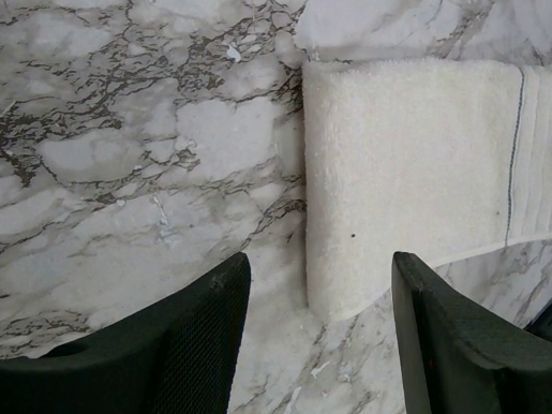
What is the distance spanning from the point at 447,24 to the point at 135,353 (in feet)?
1.14

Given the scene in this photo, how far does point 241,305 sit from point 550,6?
483 mm

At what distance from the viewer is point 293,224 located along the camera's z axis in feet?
0.95

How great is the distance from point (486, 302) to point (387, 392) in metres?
0.17

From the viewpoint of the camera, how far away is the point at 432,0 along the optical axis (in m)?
0.32

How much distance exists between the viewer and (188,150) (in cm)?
23.7

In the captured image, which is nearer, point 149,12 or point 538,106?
point 149,12

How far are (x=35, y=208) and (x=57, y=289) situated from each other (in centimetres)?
3.7

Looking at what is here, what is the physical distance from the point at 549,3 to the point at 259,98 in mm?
370

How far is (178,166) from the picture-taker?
236 mm

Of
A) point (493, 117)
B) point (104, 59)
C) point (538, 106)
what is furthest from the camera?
point (538, 106)

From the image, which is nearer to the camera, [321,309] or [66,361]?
[66,361]

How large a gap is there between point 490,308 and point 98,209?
0.44m

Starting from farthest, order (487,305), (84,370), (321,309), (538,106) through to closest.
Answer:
1. (487,305)
2. (538,106)
3. (321,309)
4. (84,370)

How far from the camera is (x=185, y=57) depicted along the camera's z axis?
22.5 centimetres

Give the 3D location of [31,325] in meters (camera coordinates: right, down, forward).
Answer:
(-0.102, 0.050, 0.212)

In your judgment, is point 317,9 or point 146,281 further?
point 317,9

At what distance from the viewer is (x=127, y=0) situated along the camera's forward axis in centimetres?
20.5

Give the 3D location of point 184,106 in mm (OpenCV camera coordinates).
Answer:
(-43, -48, 231)

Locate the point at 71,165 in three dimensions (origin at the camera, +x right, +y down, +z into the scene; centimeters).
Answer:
(-8.4, -1.7, 20.7)

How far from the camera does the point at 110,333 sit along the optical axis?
0.09 m

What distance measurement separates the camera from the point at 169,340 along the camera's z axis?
0.08 metres

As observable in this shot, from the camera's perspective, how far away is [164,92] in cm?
22.3
